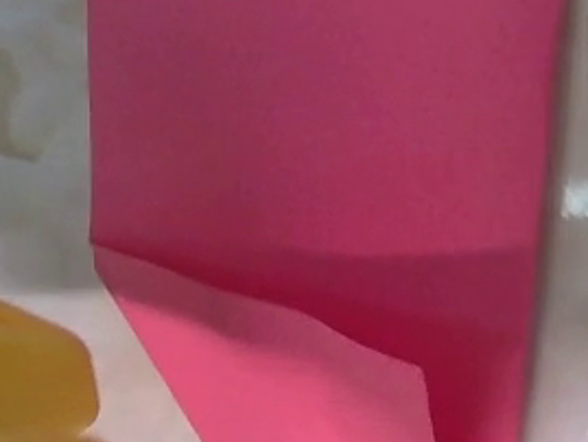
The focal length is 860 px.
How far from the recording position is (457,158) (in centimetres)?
13.1

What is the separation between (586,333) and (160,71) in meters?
0.092

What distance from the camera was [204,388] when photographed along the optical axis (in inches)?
6.52

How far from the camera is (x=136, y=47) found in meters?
0.169

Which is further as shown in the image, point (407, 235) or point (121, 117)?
point (121, 117)

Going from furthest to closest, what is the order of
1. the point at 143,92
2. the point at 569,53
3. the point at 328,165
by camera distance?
the point at 143,92 → the point at 328,165 → the point at 569,53

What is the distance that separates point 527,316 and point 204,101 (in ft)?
0.232

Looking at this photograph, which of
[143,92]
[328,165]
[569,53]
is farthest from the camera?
[143,92]

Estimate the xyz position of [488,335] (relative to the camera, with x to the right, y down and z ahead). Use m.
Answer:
(0.030, 0.018, 0.130)

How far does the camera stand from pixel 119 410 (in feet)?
0.593

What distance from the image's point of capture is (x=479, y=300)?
0.428ft

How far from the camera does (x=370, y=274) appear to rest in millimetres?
142

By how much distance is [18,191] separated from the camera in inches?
7.62

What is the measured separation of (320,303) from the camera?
148 mm

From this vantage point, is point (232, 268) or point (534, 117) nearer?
point (534, 117)

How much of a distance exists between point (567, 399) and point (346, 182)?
1.95 inches

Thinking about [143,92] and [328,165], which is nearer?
[328,165]

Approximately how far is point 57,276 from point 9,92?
4.1cm

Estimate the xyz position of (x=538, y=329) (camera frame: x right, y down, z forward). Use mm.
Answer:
(37, 16, 126)

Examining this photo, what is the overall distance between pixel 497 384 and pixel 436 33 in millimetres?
54

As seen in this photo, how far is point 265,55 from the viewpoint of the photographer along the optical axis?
0.495 feet

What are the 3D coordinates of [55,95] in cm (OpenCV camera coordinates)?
(-4.9, -2.6, 18.3)

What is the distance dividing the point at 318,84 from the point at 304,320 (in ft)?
0.133
